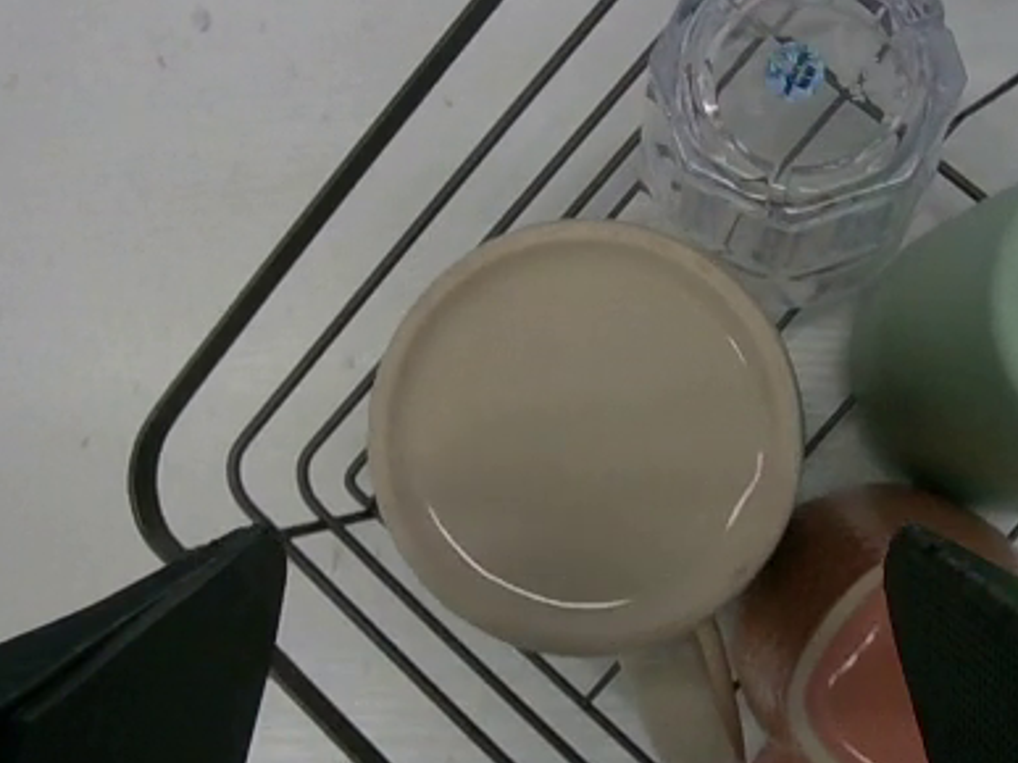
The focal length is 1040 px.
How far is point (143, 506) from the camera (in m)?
0.236
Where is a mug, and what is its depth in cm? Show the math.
Pixel: (585, 435)
Endpoints: (543, 650), (628, 224)
Apparent span = √((628 - 543)² + (650 - 224)²) = 434 px
Actual span ≈ 7.3 cm
Distance = focal length · actual span / apparent span = 1040 · 7.3 / 434 = 17.5 cm
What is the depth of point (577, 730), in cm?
33.3
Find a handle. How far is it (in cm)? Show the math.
Pixel: (679, 680)
Endpoints: (647, 728), (731, 698)
Apparent span = √((731 - 647)² + (728 - 698)²) = 89 px
Actual span ≈ 2.0 cm
Distance = focal length · actual span / apparent span = 1040 · 2.0 / 89 = 23.4 cm
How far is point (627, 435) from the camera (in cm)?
17.2
